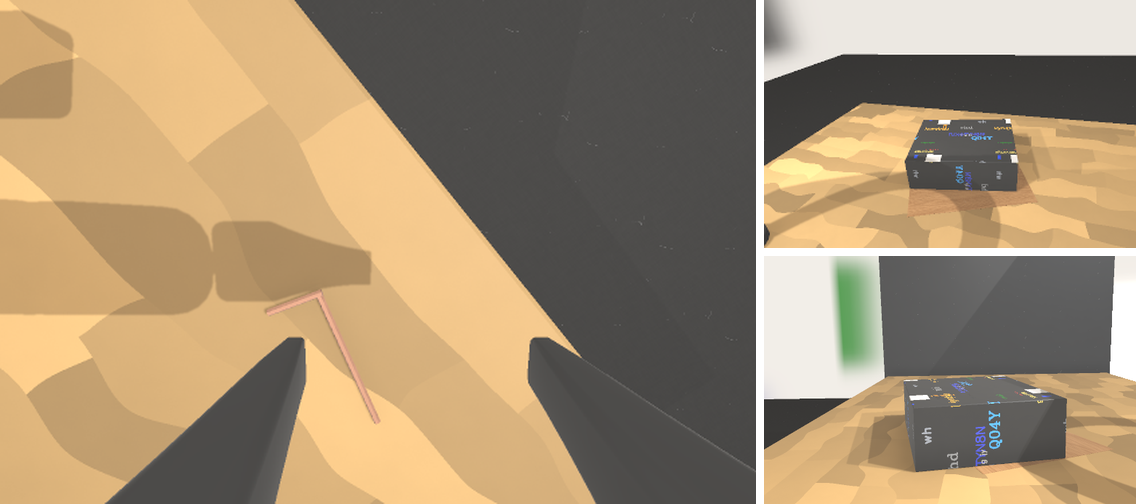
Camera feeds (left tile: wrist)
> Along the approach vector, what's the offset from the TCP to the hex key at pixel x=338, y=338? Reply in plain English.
For the fingertips to be even with the hex key at pixel x=338, y=338, the arm must advance 0.078 m.
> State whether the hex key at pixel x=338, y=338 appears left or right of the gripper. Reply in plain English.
The lateral correction needed for the hex key at pixel x=338, y=338 is to the left.
